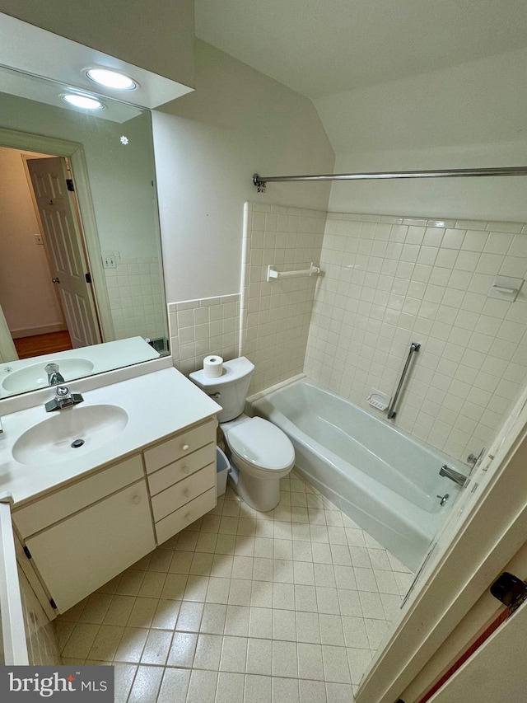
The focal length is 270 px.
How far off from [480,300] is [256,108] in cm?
153

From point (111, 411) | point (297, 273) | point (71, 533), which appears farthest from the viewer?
point (297, 273)

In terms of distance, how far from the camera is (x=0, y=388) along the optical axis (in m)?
1.11

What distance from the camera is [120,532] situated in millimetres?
1093

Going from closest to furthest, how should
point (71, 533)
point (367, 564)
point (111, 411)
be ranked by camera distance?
point (71, 533), point (111, 411), point (367, 564)

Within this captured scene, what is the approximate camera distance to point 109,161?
1.19 metres

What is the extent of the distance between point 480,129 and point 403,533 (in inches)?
78.4

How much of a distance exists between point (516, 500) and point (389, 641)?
25.1 inches

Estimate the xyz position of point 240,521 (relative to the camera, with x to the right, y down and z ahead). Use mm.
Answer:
(-137, 991, 1599)

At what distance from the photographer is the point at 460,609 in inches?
24.1

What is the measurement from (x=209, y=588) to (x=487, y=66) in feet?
8.36

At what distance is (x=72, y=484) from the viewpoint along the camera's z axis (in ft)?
2.94

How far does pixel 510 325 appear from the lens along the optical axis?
55.7 inches

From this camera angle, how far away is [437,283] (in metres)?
1.61

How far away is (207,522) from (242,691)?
668 mm

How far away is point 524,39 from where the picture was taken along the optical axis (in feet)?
3.16

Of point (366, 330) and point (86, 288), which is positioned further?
point (366, 330)

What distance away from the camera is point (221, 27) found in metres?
1.05

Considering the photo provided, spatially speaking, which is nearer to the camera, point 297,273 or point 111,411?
point 111,411

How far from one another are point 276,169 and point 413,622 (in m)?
1.97

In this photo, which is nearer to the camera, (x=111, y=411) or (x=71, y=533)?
(x=71, y=533)

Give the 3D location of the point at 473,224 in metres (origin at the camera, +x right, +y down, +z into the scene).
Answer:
(1.09, -0.66, 1.42)

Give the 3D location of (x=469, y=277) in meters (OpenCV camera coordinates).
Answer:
(1.13, -0.41, 1.50)
